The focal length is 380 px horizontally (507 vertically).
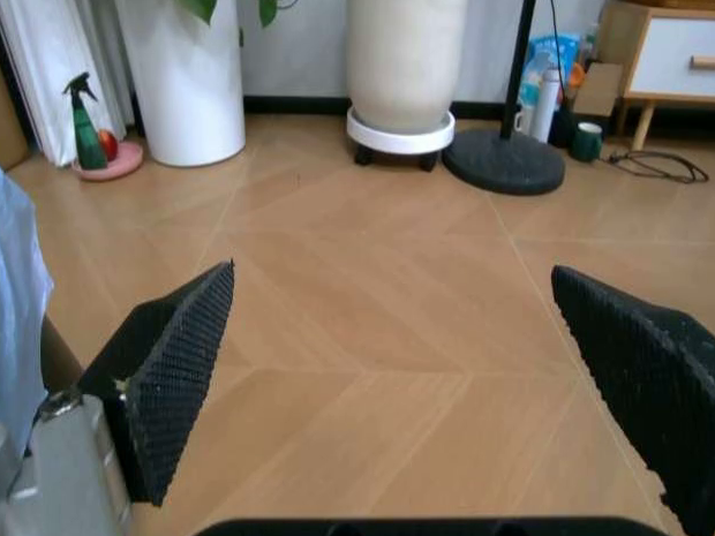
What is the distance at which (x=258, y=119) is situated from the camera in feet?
5.478

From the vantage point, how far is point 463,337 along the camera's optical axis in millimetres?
781

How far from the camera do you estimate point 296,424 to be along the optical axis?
2.057 ft

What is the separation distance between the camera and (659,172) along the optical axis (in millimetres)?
1385

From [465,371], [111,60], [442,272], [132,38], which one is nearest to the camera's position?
[465,371]

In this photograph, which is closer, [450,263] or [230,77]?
[450,263]

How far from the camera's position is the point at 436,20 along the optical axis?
3.624ft

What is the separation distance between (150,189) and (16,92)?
22.70 inches

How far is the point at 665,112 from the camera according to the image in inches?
67.40

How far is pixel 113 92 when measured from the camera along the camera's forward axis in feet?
4.534

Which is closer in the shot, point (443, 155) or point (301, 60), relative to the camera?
point (443, 155)

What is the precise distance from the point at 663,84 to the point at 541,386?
4.126ft

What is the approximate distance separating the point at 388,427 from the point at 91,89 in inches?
51.67

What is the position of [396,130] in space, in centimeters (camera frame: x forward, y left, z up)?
(125.6, -13.1, 34.8)

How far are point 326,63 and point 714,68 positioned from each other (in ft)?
4.850

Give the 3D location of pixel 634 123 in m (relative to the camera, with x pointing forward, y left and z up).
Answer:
(1.708, -1.278, 0.497)

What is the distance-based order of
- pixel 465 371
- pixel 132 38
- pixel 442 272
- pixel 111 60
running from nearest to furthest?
pixel 465 371 → pixel 442 272 → pixel 132 38 → pixel 111 60

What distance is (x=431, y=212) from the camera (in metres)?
1.136

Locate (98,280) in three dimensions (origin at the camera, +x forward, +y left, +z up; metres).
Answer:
(0.864, 0.612, -0.022)

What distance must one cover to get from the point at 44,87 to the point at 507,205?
151.9cm

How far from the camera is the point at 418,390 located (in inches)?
26.97

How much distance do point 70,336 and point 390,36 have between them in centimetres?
100.3
